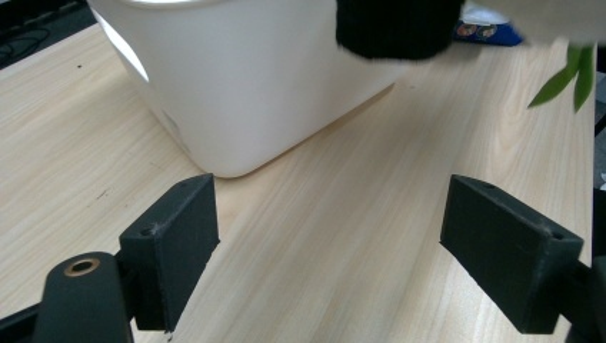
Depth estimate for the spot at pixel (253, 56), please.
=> 18.3 cm.
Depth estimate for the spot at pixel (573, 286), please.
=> 6.3 cm.
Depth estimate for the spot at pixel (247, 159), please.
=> 24.3 cm.
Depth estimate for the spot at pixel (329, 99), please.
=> 26.3 cm.
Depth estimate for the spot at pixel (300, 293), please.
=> 20.5 cm.
